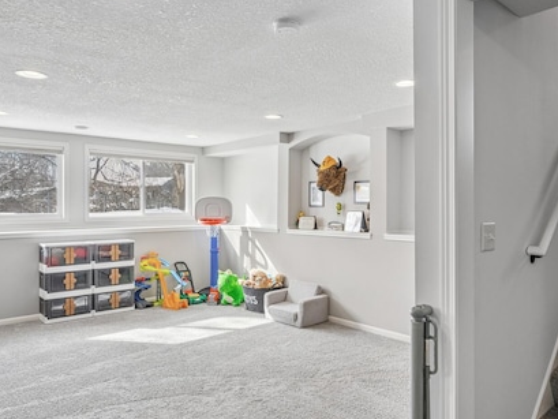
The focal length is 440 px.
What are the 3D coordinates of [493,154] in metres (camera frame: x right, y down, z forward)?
(0.93, -0.24, 1.87)

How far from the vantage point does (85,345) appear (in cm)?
440

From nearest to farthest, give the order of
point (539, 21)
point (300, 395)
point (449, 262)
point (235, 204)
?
point (449, 262), point (539, 21), point (300, 395), point (235, 204)

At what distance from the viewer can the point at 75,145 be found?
5952 mm

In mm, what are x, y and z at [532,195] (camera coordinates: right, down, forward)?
(1271, -68, 2153)

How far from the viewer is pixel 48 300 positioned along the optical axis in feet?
17.4

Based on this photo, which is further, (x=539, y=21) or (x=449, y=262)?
(x=539, y=21)

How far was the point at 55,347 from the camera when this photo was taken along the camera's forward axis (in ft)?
14.4

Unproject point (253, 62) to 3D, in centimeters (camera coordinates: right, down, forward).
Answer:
(-17, -99, 297)

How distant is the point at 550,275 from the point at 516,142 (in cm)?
80

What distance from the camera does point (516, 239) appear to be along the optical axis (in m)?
2.02

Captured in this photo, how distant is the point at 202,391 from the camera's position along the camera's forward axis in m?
3.27

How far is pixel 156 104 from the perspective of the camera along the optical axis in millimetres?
4243

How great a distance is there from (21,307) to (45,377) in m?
2.15

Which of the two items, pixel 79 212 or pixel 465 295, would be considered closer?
pixel 465 295

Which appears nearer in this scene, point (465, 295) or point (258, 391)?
point (465, 295)

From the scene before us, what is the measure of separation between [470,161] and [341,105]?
275cm

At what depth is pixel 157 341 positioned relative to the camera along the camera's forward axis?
449 cm

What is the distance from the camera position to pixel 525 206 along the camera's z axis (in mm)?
2098

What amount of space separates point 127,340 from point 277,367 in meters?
1.73

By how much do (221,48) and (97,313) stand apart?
4172 mm

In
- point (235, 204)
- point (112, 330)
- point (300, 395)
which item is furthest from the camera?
point (235, 204)

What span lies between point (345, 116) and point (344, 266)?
1699mm
